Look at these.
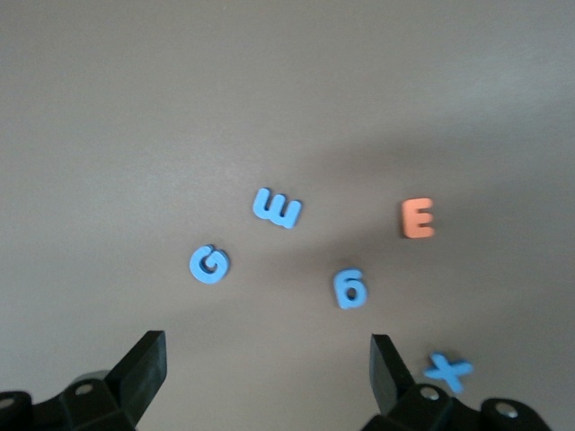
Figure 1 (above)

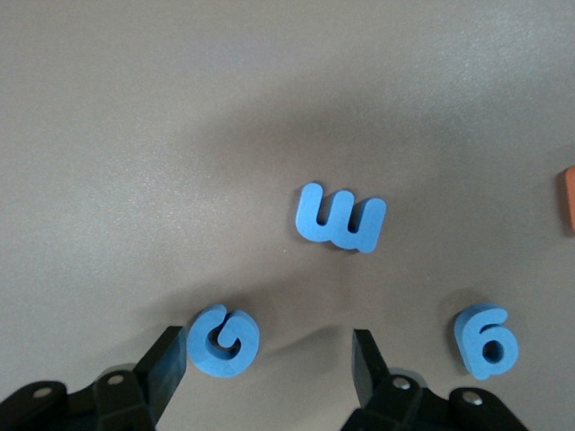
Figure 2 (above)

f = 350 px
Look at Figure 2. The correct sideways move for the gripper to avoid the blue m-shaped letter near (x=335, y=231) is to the left.
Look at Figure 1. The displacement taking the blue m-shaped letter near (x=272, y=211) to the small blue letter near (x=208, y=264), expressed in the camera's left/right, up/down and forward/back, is 5.5 centimetres to the left, 4.5 centimetres down and 1.0 centimetres forward.
